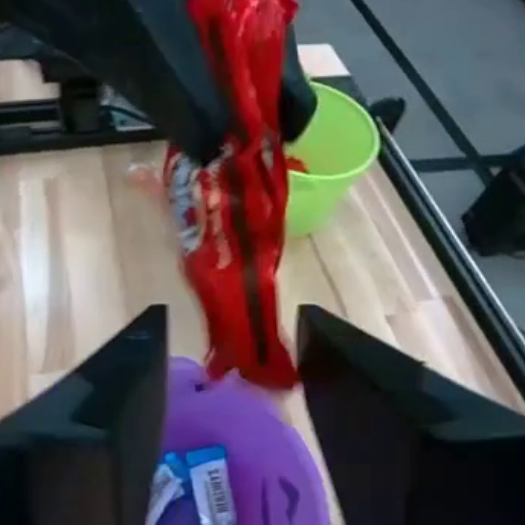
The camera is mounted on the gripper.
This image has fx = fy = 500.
Using the gripper's own axes, the move from the fingertips to the red wrapper at (232, 11) is 4mm left, 64mm up and 5mm forward.
Measured from the fingertips, the purple bucket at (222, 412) is 257mm away.
